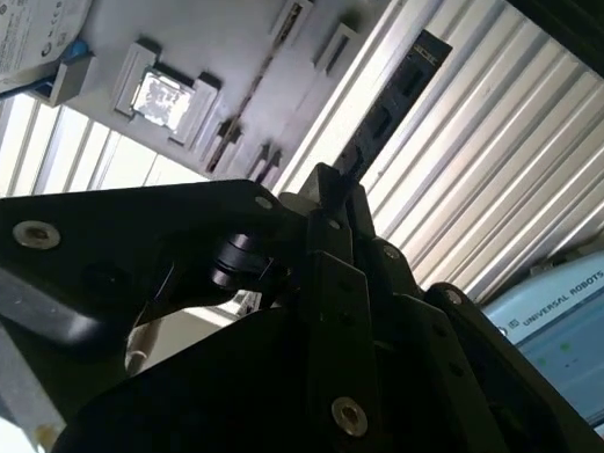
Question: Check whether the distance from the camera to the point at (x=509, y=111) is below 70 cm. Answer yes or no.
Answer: yes

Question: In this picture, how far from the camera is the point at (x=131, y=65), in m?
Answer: roughly 0.317 m

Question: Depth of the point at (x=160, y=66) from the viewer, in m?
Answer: roughly 0.325 m

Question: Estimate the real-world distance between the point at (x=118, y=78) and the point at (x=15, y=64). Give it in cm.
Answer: roughly 7.3 cm

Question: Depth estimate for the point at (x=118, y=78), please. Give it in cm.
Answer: roughly 32.2 cm

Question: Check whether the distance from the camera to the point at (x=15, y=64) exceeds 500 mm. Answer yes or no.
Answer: no

